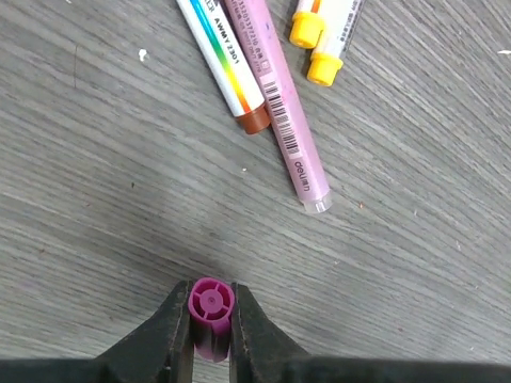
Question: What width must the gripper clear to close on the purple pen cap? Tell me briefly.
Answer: Best guess: 1.0 cm.

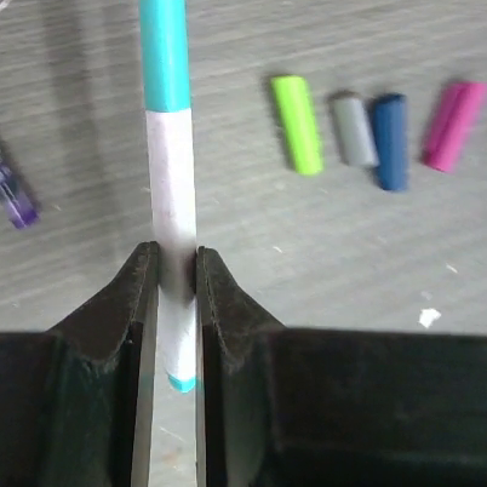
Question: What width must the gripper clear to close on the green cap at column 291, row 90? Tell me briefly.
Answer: Best guess: 1.2 cm.

